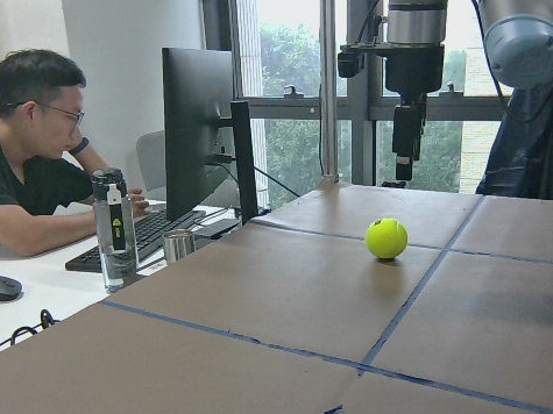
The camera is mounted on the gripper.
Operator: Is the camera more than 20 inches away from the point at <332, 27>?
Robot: yes
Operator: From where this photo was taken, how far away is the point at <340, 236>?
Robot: around 40.1 inches
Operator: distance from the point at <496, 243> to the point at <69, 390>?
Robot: around 28.4 inches
